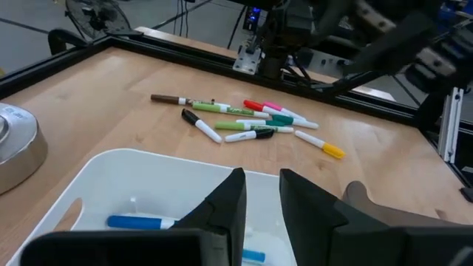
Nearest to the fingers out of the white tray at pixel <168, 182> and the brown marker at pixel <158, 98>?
the white tray
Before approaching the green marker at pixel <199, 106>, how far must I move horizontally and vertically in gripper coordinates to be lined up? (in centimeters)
7.7 cm to the left, 3.8 cm down
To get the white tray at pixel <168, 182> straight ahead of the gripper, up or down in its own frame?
down
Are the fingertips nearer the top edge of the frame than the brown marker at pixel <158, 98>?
no
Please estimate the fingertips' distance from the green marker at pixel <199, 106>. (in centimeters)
approximately 31.4 cm
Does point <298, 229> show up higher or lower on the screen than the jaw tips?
lower
